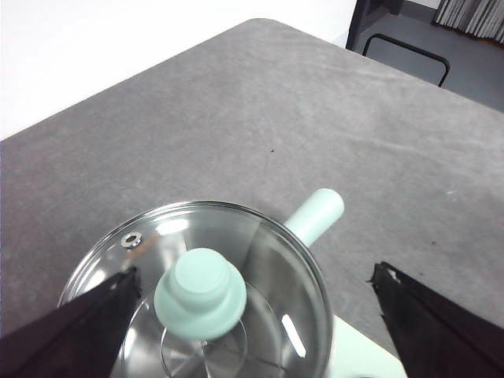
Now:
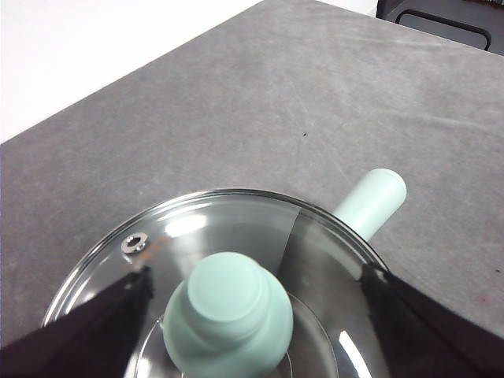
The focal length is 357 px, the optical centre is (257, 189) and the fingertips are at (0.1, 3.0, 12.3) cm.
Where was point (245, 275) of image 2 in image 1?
[214, 263]
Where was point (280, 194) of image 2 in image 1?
[245, 207]
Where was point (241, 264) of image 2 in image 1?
[211, 256]
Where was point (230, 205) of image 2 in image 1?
[205, 214]
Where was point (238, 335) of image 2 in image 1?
[207, 302]
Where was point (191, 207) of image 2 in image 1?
[175, 213]
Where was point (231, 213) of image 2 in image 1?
[206, 220]
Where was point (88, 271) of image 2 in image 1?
[96, 257]
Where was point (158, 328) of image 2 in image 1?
[144, 307]
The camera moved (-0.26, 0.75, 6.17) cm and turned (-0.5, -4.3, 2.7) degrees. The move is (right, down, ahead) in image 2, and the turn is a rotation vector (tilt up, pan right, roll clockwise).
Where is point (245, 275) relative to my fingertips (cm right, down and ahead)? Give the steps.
Match in image 1: (214, 263)
Lens distortion: small
With the camera's turn undone = (214, 263) rotated by (0.5, 4.3, -2.7) degrees = (244, 261)
Shift in y = 261 - 275 = -14 px
Pixels from centre = 261 - 189 = 72 px
Depth = (focal length * move down - pixels from centre * move ahead) / shift = (357 * 0.75 - 72 * 6.17) / (-14) = (267.75 - 444.24) / (-14) = -176.49 / (-14) = 12.6 cm
Right of the camera = (x - centre x) * depth / focal length = (245 - 257) * 12.6 / 357 = -0.4 cm
Down from the camera = (y - centre y) * depth / focal length = (275 - 189) * 12.6 / 357 = 3.0 cm
From the fingertips = (right, down, depth) - fingertips = (-0.4, 3.0, 12.6) - (0.1, 3.0, 12.3) = (-0.5, 0.0, 0.3) cm
Would the fingertips close on that exact spot? yes
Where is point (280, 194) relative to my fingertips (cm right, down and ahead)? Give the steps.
Match in image 1: (245, 207)
Lens distortion: small, but the parallax is too slight for a reliable depth
Estimated depth ≈ 20.0 cm
Right of the camera = (x - centre x) * depth / focal length = (280 - 257) * 20.0 / 357 = 1.3 cm
Down from the camera = (y - centre y) * depth / focal length = (194 - 189) * 20.0 / 357 = 0.3 cm
From the fingertips = (right, down, depth) - fingertips = (1.3, 0.3, 20.0) - (0.1, 3.0, 12.3) = (1.2, -2.7, 7.7) cm
Would the fingertips close on that exact spot? no
